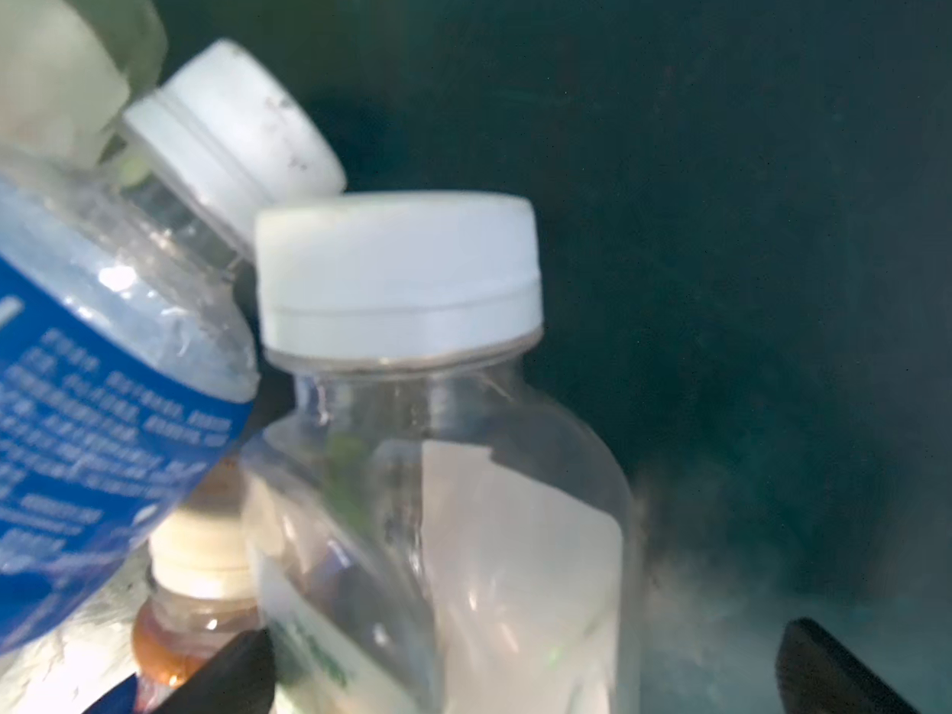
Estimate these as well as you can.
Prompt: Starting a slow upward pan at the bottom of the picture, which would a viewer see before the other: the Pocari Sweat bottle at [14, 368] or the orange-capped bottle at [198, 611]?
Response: the orange-capped bottle

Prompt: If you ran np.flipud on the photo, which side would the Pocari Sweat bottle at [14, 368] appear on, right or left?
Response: left

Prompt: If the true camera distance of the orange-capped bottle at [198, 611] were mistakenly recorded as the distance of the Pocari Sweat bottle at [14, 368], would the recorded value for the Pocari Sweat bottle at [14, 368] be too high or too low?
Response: too high

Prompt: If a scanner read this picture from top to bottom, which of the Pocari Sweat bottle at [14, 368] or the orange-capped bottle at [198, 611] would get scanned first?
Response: the Pocari Sweat bottle

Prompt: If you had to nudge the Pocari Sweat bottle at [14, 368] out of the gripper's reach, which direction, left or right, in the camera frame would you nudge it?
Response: left

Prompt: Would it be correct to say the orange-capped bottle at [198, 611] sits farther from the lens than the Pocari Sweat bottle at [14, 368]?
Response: yes

